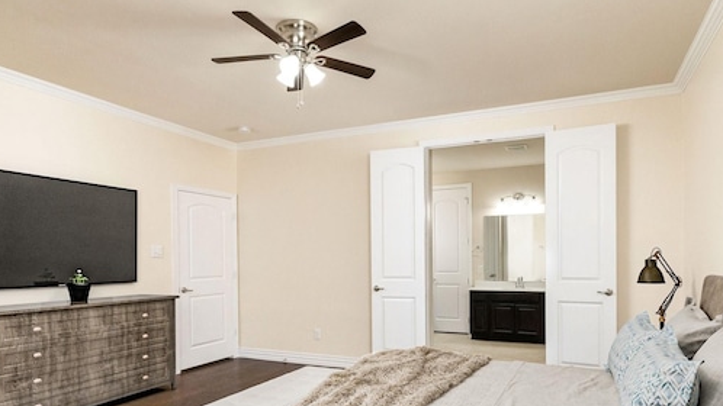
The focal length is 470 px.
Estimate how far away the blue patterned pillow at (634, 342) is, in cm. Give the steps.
Edges: (650, 317), (606, 369)
Actual span ≈ 34.1 cm
Span in pixels = √((650 − 606)² + (369 − 317)²) = 68 px
Distance = focal length × actual span / span in pixels = 470 × 34.1 / 68 = 235.7 cm
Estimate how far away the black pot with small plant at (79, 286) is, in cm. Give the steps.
Edges: (78, 267), (78, 304)
Actual span ≈ 28.5 cm
Span in pixels = 304 − 267 = 37 px
Distance = focal length × actual span / span in pixels = 470 × 28.5 / 37 = 362.0 cm
